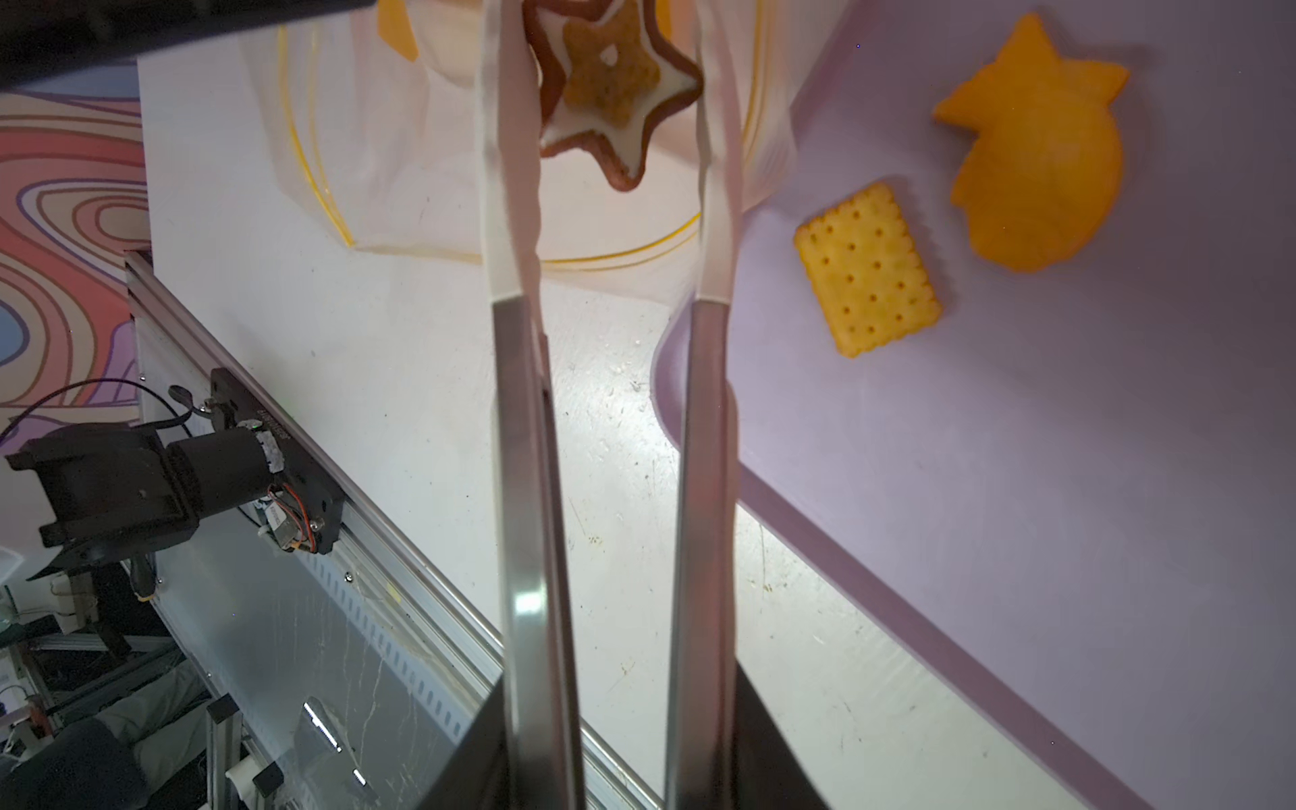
> I'd like the real length of the square cracker, please. (in m) Leave out the unit.
0.049
> The square cracker seen at (x=869, y=270) is how far from the fish cookie seen at (x=1039, y=162)? (in m) Leave out the unit.
0.049
> From the camera, how far is the square cracker? (in m) Leave out the unit.
0.159
